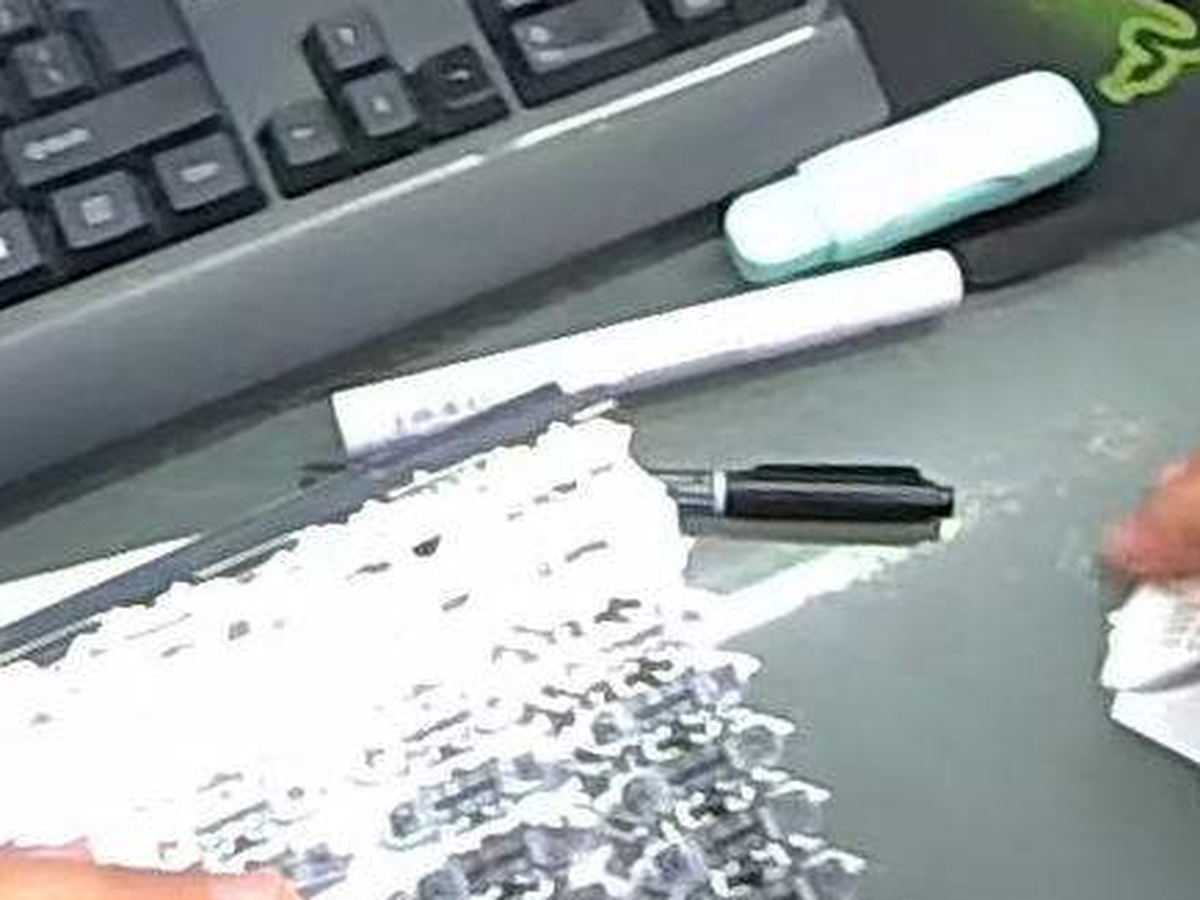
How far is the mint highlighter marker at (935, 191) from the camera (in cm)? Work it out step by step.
Opposite edges: (731, 256), (1095, 113)
Actual span across the view: about 9.2 cm
Span in pixels = sqrt((1095 - 731)^2 + (256 - 113)^2) = 391 px
Focal length: about 1790 px
Distance from the camera = focal length * actual span / span in pixels = 1790 * 9.2 / 391 = 42.1 cm
